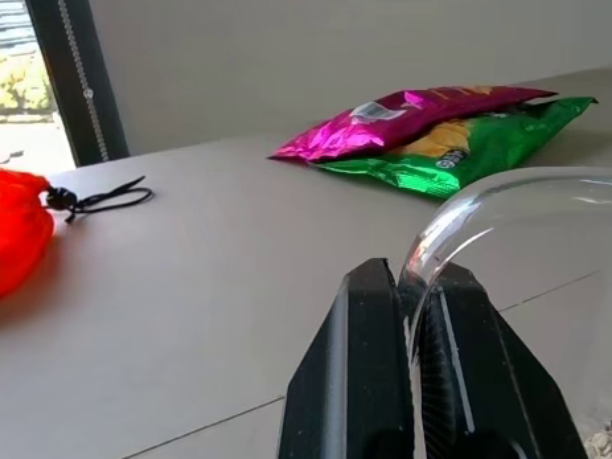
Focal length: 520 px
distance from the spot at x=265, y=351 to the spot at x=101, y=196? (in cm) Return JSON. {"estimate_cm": 25.1}
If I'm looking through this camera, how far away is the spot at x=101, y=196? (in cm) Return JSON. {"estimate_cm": 40.5}
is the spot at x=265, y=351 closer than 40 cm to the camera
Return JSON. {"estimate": true}
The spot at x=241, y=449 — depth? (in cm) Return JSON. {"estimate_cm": 16.5}
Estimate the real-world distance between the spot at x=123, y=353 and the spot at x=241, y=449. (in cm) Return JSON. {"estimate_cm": 8.2}
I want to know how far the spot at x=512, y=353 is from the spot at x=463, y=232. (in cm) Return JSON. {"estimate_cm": 2.6}
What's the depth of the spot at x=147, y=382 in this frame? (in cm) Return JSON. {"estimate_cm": 20.4}
